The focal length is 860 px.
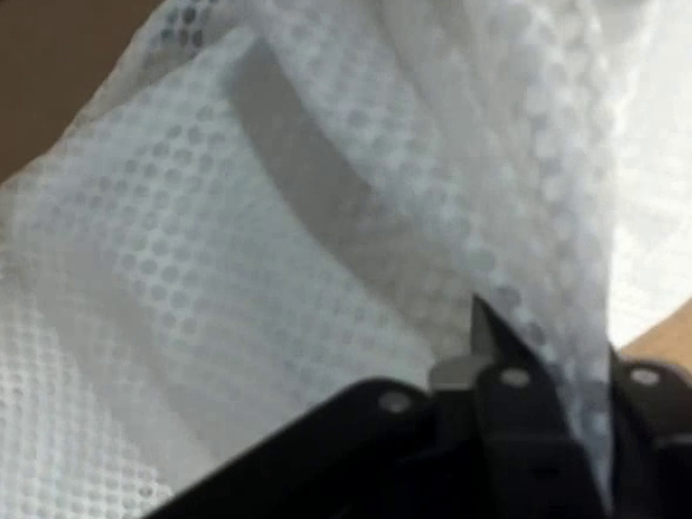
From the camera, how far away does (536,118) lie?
0.450ft

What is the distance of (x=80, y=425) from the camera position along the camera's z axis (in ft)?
0.941

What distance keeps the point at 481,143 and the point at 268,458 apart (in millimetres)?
67

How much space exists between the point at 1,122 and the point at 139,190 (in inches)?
4.67

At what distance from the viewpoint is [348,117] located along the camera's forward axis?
6.05 inches

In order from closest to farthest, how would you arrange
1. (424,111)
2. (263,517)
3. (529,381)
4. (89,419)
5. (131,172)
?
(263,517) < (529,381) < (424,111) < (131,172) < (89,419)

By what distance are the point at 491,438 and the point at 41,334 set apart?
20.7 cm

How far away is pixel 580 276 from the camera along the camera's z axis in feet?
0.441

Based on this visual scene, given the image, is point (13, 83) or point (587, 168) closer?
point (587, 168)

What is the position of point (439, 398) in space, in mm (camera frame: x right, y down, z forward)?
(14, 21, 129)

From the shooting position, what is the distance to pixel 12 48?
0.299m

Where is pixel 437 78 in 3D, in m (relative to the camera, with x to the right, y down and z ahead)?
(0.016, -0.032, 0.151)

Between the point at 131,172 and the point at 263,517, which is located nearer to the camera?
the point at 263,517

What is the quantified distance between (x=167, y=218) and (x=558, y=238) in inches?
4.18

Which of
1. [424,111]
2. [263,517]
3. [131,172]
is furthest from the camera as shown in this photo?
[131,172]

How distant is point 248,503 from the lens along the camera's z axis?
0.099 m

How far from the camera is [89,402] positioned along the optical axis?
0.932 ft

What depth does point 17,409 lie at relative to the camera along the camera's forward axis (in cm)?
28.6

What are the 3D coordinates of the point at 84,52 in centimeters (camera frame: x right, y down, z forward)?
(-8.9, -7.1, 30.0)

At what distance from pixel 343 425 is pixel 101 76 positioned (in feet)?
0.730

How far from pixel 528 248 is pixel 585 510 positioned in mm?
57

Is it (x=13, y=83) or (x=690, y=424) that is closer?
(x=690, y=424)

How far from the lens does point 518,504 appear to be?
9.2 cm
